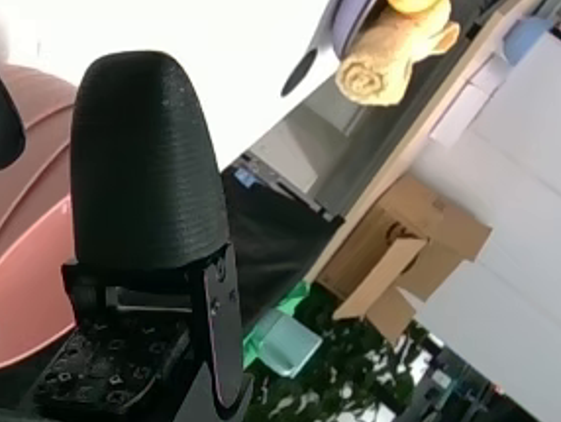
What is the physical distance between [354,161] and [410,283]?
22.43 inches

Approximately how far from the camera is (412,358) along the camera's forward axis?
159.47 inches

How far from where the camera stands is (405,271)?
7.707ft

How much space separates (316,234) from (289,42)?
53.3 centimetres

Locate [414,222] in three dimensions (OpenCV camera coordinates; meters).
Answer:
(0.363, 0.036, 2.237)

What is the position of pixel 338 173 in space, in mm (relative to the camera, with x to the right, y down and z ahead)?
(137, -90, 1986)

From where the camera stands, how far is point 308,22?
72.9 cm

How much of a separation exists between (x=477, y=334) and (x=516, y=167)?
57.6 centimetres

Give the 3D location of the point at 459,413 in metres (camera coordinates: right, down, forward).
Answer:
(1.107, 1.267, 4.984)

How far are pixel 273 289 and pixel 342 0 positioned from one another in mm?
538

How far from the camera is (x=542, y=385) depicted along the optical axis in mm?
2524

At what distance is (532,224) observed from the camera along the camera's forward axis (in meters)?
2.292

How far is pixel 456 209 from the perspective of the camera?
2306mm

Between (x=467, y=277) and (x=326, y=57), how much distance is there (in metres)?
1.699

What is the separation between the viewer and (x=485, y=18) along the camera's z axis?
1769 millimetres

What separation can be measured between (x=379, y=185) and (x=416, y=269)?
40.6 centimetres

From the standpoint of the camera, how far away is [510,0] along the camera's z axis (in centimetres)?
178.5

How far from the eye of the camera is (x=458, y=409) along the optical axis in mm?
4980
